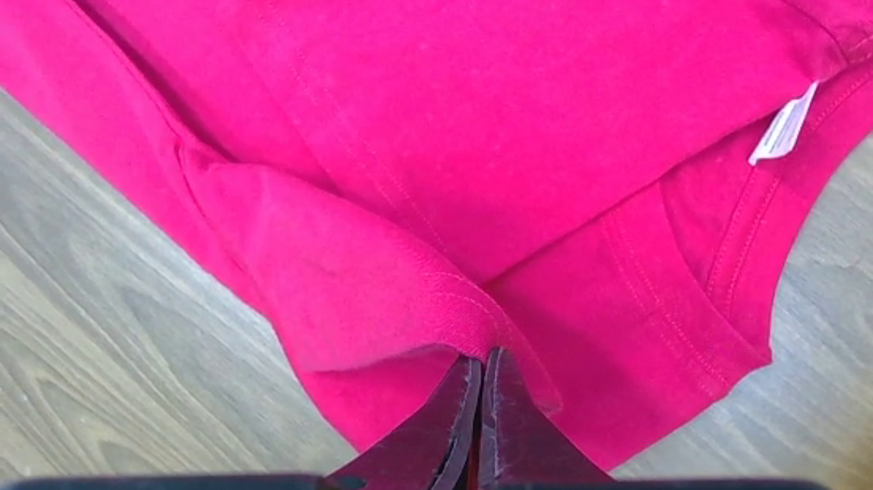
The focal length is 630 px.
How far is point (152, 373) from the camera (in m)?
0.298
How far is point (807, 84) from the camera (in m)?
0.233
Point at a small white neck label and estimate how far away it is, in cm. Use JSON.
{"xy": [778, 141], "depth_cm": 23.5}
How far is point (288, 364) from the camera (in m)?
0.287
